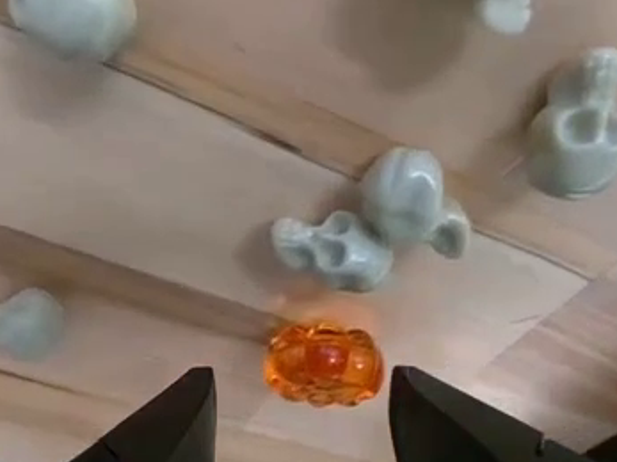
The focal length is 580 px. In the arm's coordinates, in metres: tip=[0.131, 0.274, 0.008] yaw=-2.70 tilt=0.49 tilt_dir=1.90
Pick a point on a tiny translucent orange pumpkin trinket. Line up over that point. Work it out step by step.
Tiny translucent orange pumpkin trinket: at (324, 363)
Spot straight below the gripper: (312, 383)
Offset right in the picture ≈ 0.003 m
Offset up in the picture ≈ 0.003 m
Picture right, in the arm's axes = (cos(yaw), sin(yaw)) = (cos(-2.70), sin(-2.70)) = (-0.904, -0.427)
Picture up, in the arm's axes = (-sin(yaw), cos(yaw)) = (0.427, -0.904)
Move = offset right × picture right + offset up × picture up = 0.003 × (-0.904, -0.427) + 0.003 × (0.427, -0.904) = (-0.001, -0.004) m
Goal = tip + move = (0.131, 0.274) + (-0.001, -0.004) = (0.130, 0.270) m
Distance to move = √((-0.001)² + (-0.004)²) = 0.004 m
Already lined up (within 0.02 m)? 0.004 < 0.02, so yes
